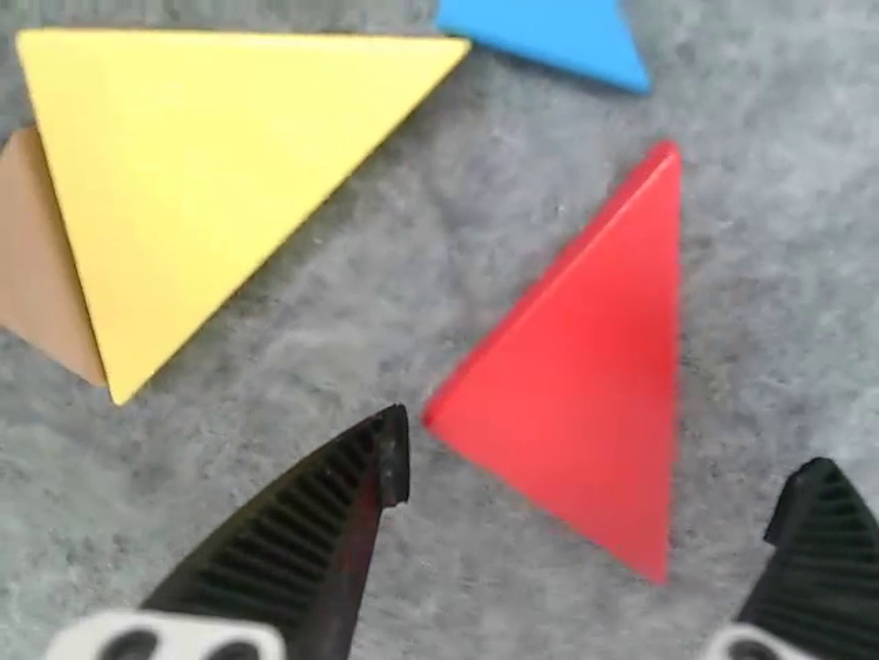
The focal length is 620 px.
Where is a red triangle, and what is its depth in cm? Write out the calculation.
Location: (559, 404)
Edges: (468, 357), (676, 361)
Apparent span = sqrt((676 - 468)^2 + (361 - 357)^2) = 208 px
True span: about 4.1 cm
Depth = focal length * true span / apparent span = 620 * 4.1 / 208 = 12.2 cm
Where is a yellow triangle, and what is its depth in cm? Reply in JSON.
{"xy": [197, 145], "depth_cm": 10.0}
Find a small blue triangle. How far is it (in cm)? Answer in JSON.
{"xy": [581, 37], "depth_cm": 9.4}
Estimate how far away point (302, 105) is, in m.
0.097
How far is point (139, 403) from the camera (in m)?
0.134
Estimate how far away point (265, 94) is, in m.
0.096
